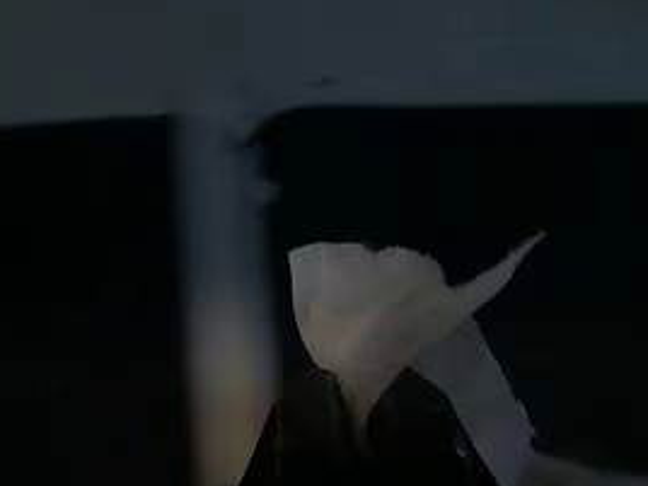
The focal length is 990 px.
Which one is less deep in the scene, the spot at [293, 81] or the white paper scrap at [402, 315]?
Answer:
the white paper scrap at [402, 315]
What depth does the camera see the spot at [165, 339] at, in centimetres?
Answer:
67.9 cm
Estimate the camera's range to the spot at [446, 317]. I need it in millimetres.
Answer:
114 mm
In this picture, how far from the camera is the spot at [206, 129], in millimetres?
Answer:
706 mm
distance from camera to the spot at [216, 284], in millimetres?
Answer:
687 mm
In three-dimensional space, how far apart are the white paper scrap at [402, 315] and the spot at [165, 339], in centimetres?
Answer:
58.5 cm
